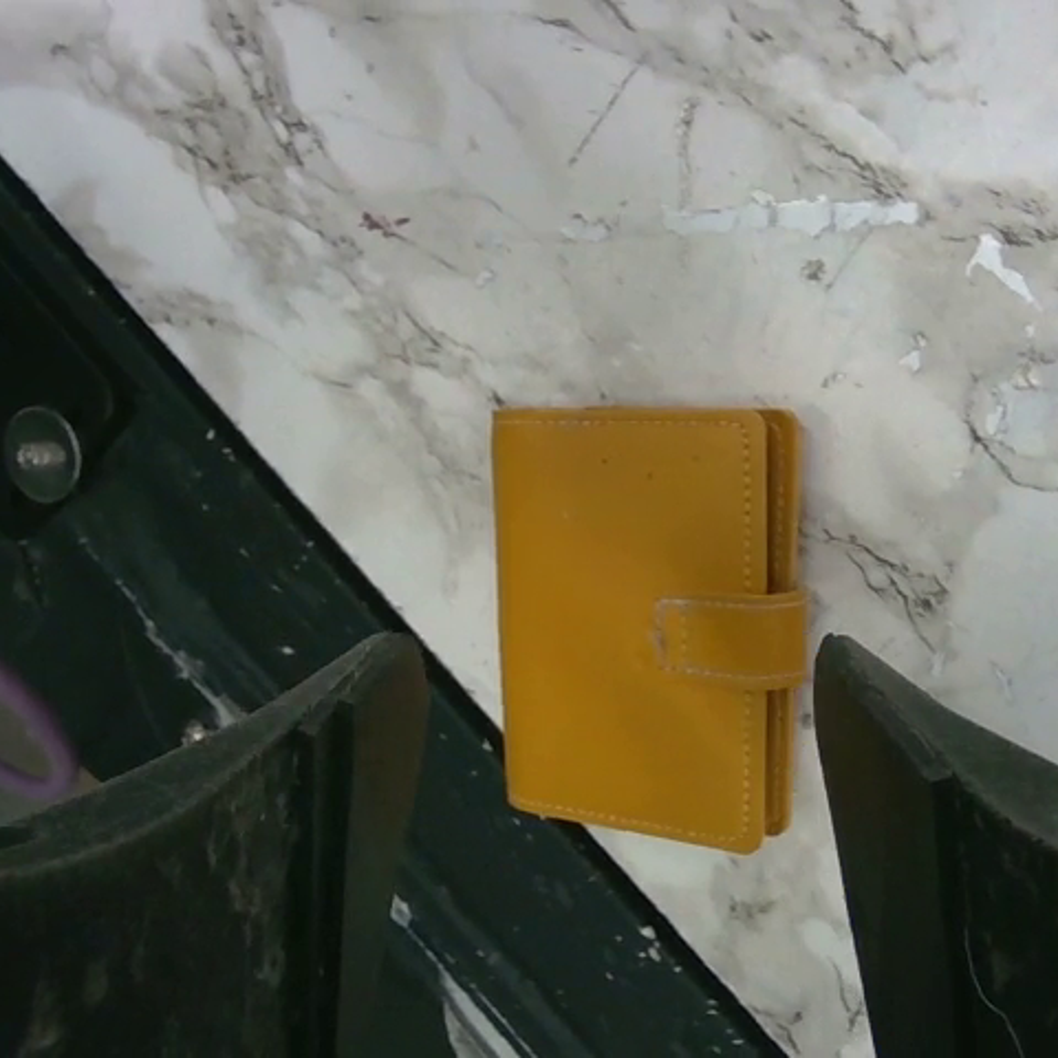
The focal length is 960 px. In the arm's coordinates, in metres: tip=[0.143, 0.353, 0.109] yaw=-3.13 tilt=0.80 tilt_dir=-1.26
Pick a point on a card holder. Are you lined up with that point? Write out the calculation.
Card holder: pixel (646, 494)
Where the gripper would land if lowered vertically: (722, 580)
Error right in the picture ≈ -0.018 m
Error up in the picture ≈ 0.020 m
Picture right, in the arm's axes = (cos(yaw), sin(yaw)) = (cos(-3.13), sin(-3.13)) = (-1.000, -0.012)
Picture up, in the arm's axes = (-sin(yaw), cos(yaw)) = (0.012, -1.000)
Move = error right * picture right + error up * picture up = -0.018 * (-1.000, -0.012) + 0.020 * (0.012, -1.000) = (0.018, -0.020) m
Target = tip + move = (0.143, 0.353) + (0.018, -0.020) = (0.161, 0.333) m
Distance to move = sqrt(0.018^2 + (-0.020)^2) = 0.027 m
Lined up (within 0.02 m)? 0.027 >= 0.02, so no
